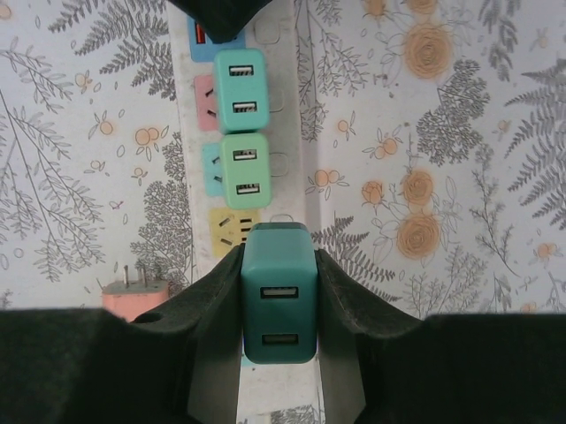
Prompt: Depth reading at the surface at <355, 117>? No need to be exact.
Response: 267 mm

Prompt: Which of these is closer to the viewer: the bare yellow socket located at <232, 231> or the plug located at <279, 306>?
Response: the plug

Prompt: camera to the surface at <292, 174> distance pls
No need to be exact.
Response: 235 mm

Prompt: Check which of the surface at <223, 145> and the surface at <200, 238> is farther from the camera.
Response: the surface at <200, 238>

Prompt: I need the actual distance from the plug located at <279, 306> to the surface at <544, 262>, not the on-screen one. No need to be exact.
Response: 319 mm

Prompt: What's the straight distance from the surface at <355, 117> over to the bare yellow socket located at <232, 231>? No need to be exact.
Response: 129 mm

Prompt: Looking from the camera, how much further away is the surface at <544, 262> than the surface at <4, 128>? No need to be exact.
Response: 94 mm

